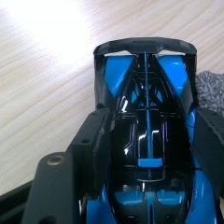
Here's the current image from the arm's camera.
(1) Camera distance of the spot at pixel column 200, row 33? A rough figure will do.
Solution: 7 inches
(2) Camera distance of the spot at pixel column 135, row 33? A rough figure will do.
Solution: 8 inches
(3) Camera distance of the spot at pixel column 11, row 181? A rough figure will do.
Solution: 5 inches
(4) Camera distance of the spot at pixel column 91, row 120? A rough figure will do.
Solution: 3 inches
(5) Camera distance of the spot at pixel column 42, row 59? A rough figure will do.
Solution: 7 inches
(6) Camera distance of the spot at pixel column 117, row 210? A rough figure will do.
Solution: 3 inches
